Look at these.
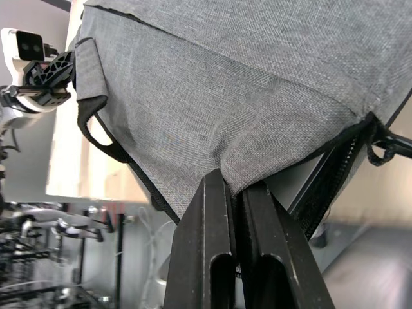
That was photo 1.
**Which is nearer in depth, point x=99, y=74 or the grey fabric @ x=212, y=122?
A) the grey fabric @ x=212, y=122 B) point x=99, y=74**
A) the grey fabric @ x=212, y=122

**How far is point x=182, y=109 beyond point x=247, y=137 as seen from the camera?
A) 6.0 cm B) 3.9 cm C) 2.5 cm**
B) 3.9 cm

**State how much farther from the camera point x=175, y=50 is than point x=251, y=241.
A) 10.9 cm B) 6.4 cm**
B) 6.4 cm

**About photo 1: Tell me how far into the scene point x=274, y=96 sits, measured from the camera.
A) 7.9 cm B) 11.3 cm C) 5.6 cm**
A) 7.9 cm

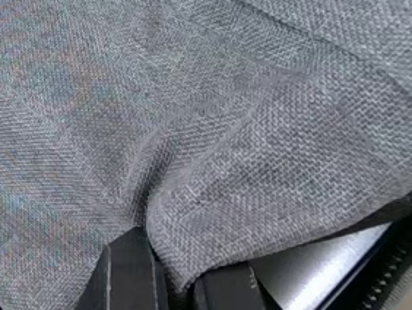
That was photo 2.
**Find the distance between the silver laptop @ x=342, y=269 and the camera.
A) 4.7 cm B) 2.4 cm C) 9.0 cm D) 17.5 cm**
C) 9.0 cm

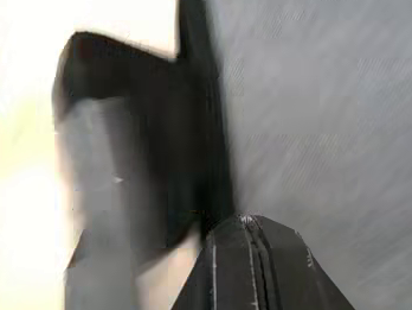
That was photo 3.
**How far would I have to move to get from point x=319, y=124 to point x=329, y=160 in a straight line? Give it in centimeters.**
1.3 cm

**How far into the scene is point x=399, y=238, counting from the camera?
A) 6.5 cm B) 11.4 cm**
B) 11.4 cm

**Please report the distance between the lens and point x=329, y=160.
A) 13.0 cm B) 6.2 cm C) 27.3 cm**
A) 13.0 cm

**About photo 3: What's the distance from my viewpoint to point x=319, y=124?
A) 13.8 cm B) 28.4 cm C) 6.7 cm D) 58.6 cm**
A) 13.8 cm

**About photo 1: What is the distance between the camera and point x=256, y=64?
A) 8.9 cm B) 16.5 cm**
A) 8.9 cm

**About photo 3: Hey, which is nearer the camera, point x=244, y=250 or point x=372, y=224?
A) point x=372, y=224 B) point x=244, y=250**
B) point x=244, y=250

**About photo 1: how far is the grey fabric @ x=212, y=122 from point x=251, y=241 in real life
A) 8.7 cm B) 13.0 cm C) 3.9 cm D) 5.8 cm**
D) 5.8 cm

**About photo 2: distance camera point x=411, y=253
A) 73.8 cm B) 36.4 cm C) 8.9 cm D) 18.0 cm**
C) 8.9 cm

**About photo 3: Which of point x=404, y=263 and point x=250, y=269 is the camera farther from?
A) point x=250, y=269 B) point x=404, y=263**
B) point x=404, y=263

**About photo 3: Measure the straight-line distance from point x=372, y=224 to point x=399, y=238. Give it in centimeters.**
0.7 cm

